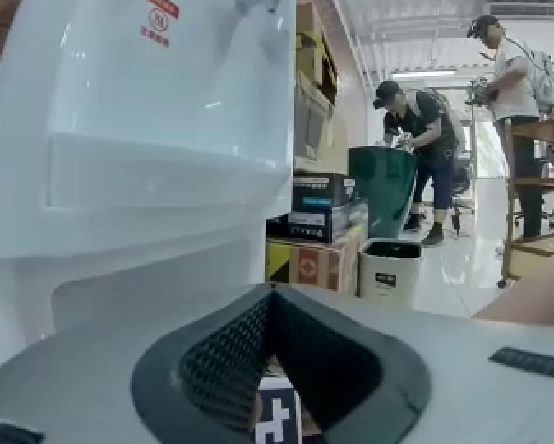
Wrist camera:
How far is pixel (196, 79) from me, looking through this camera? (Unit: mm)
208 mm
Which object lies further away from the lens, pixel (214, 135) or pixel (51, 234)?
pixel (214, 135)
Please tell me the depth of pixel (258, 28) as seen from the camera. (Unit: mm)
270 mm
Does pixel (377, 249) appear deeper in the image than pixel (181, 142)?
yes
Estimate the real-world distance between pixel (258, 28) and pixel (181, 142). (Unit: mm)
211 mm
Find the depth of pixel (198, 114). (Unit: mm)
219 mm
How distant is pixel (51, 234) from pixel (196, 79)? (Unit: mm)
185 mm
